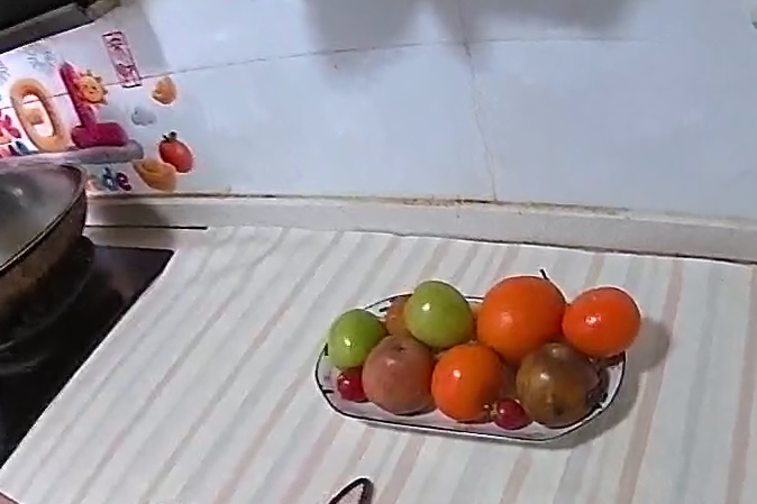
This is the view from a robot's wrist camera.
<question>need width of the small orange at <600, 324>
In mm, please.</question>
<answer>61</answer>
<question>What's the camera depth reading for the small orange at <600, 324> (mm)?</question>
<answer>538</answer>
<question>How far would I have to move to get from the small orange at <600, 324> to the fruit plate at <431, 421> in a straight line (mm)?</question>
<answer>158</answer>
